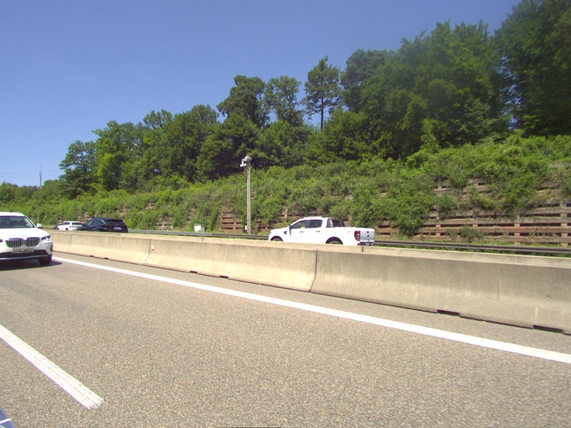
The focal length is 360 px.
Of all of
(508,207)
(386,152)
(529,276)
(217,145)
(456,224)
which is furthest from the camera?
(217,145)

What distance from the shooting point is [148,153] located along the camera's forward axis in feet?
246

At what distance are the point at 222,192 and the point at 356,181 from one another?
57.4 feet

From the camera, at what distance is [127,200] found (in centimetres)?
5705

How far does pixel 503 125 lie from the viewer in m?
51.4

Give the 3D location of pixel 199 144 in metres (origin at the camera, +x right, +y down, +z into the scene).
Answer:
(-18.10, -14.09, 73.38)

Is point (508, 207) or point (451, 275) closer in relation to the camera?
point (451, 275)

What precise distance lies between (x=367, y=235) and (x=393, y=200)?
1608cm

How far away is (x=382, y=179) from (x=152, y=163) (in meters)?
56.9

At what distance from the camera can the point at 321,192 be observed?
113ft

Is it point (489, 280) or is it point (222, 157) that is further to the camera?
point (222, 157)

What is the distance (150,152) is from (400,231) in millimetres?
72832

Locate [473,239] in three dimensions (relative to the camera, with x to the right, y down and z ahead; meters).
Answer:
(13.05, 1.76, 26.00)

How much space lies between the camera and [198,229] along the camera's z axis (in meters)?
42.3

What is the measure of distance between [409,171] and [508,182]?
23.0ft

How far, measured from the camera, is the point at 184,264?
941 cm

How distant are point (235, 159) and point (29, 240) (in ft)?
186

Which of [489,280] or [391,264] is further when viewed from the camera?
[391,264]

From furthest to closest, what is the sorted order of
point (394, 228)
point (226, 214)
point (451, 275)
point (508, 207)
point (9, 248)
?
point (226, 214) > point (508, 207) > point (394, 228) > point (9, 248) > point (451, 275)

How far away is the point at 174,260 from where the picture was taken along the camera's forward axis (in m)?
9.71

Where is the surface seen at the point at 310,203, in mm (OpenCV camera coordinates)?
(2306, -967, 34447)

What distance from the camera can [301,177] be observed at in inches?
1478

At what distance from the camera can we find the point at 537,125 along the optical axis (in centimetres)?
4254
